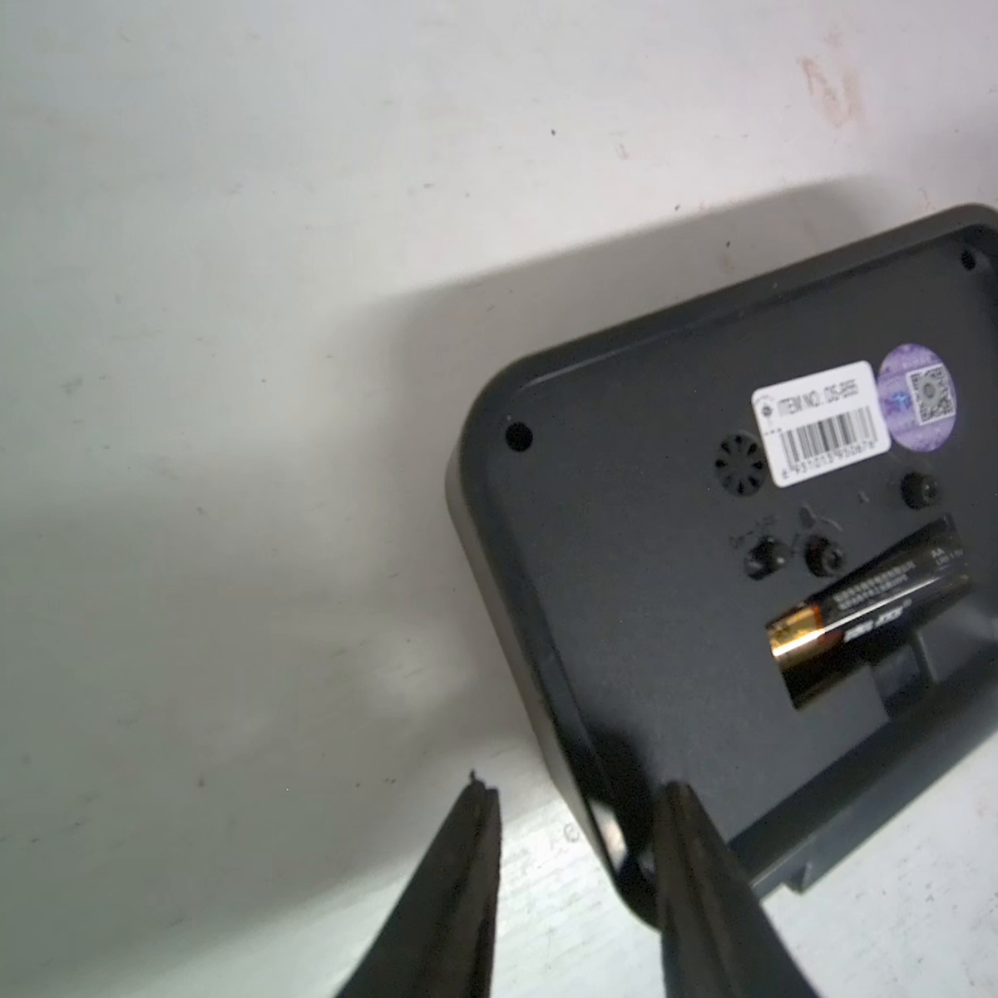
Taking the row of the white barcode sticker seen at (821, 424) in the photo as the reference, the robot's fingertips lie below it.
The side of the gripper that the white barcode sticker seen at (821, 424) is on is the right.
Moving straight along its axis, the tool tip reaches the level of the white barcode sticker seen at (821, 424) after 5 cm.
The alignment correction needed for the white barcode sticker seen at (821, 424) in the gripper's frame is 5 cm to the right and 5 cm up.
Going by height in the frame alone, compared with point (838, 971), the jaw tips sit higher.
